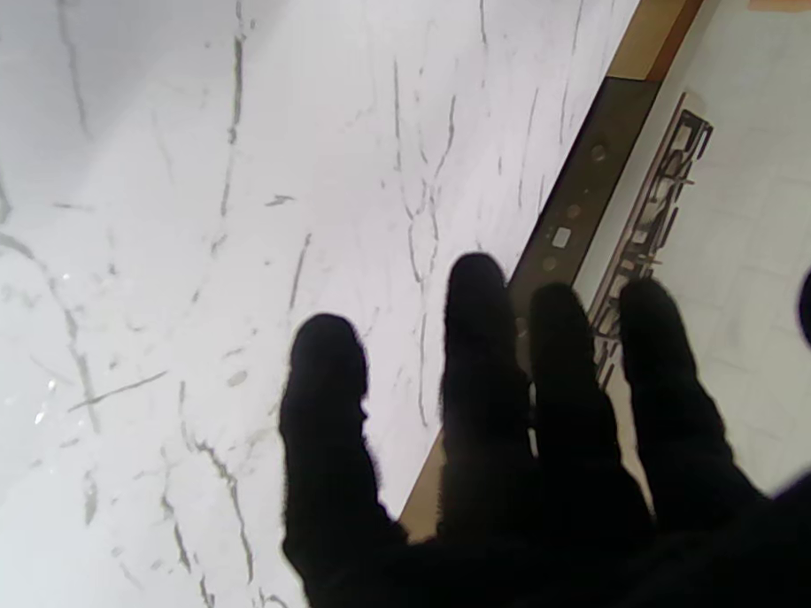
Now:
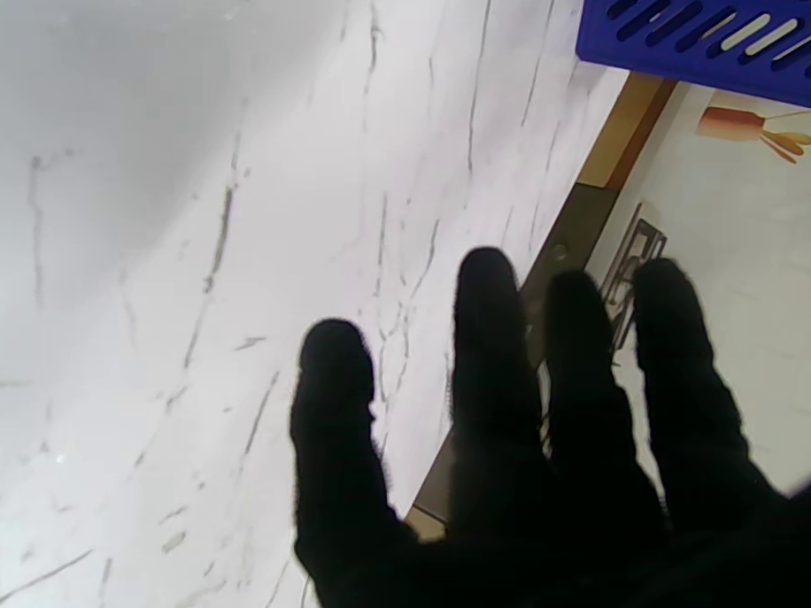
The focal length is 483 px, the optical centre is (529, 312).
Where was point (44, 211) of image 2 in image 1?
[73, 44]
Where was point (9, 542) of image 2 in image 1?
[97, 348]
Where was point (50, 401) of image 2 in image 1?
[109, 228]
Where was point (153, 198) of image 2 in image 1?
[168, 42]
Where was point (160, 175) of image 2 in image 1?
[170, 19]
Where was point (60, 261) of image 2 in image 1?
[95, 96]
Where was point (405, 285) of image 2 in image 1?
[426, 163]
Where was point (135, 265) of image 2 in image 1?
[162, 109]
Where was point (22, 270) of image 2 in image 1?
[64, 100]
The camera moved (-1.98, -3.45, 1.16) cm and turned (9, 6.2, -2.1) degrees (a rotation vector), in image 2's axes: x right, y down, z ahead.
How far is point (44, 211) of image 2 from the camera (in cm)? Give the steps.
Match in image 1: (73, 44)
Lens distortion: too large to triangulate
Estimated depth ≈ 11.7 cm
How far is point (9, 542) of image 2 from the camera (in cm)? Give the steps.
Match in image 1: (97, 348)
Lens distortion: too large to triangulate
Estimated depth ≈ 13.5 cm
